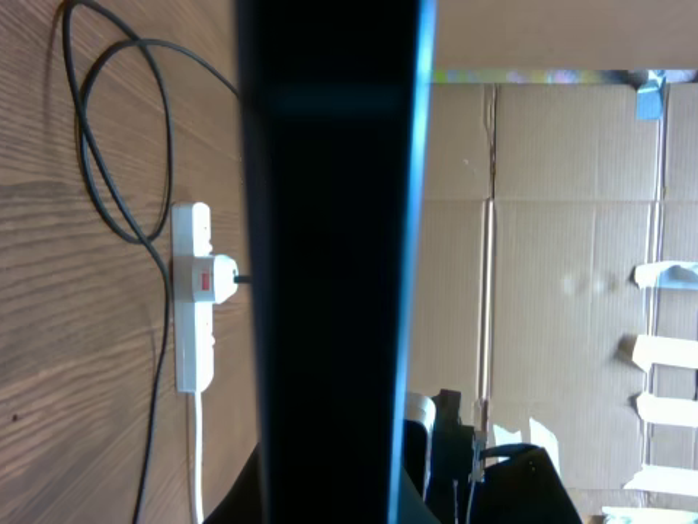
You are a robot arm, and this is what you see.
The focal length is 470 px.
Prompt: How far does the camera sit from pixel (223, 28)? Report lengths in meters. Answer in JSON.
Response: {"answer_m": 0.653}

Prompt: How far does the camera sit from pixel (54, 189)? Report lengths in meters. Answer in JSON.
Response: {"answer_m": 0.298}

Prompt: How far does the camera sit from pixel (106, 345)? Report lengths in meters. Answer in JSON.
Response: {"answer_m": 0.363}

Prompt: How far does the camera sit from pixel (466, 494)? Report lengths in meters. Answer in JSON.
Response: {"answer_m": 0.207}

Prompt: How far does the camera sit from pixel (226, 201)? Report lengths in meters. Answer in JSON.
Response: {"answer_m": 0.679}

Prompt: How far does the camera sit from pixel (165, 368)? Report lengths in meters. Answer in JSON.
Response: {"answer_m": 0.472}

